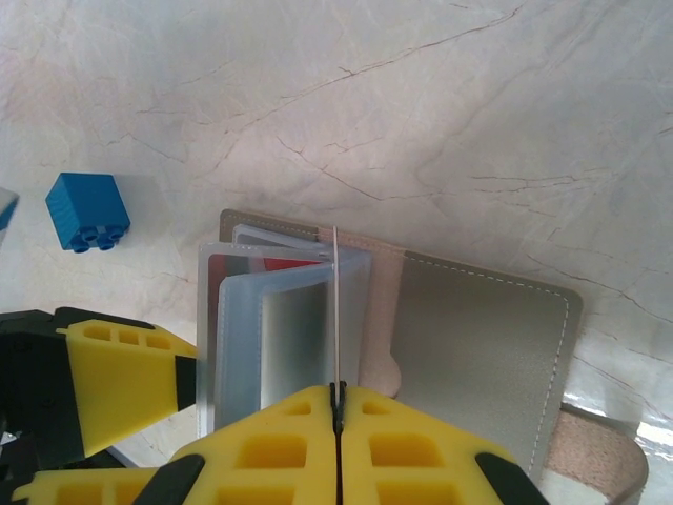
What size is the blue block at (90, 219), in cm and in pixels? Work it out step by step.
Physical size: about 5.0 cm
Edges: (74, 172), (101, 249)
Size in the image = sqrt((101 - 74)^2 + (249 - 172)^2) = 82 px
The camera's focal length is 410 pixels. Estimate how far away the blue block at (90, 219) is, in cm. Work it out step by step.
Depth = focal length * physical size / size in the image = 410 * 5.0 / 82 = 25.0 cm
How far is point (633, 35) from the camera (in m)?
0.112
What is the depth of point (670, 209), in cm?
11.1
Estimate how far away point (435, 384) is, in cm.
15.0
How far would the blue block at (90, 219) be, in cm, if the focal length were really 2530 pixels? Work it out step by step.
Depth = focal length * physical size / size in the image = 2530 * 5.0 / 82 = 154.3 cm
